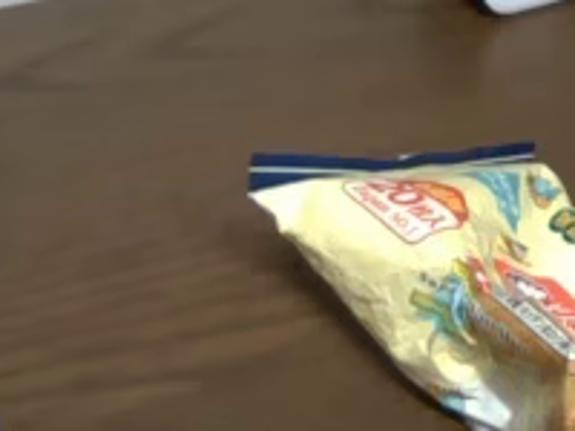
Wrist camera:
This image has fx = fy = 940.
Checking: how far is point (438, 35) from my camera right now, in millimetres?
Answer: about 489 millimetres
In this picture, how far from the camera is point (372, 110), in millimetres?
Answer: about 443 millimetres
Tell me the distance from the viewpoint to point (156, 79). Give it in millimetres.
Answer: about 496 millimetres
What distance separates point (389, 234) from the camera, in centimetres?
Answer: about 27.8 centimetres
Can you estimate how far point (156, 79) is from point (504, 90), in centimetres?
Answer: about 18.0 centimetres
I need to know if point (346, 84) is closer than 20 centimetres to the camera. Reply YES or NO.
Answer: NO
